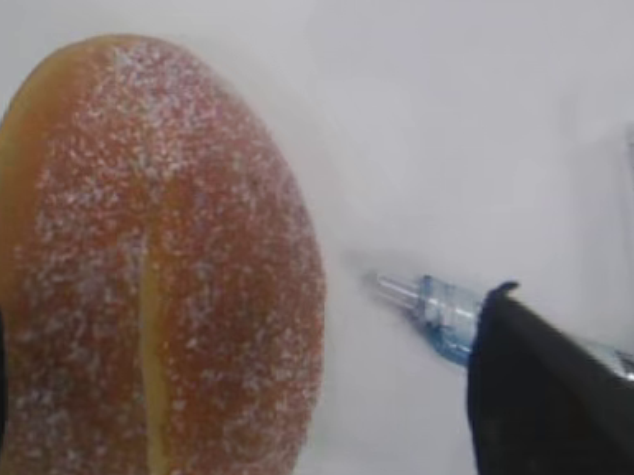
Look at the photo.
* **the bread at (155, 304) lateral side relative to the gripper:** left
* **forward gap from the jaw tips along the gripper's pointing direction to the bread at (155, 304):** 8 mm
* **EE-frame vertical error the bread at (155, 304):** 4 mm up
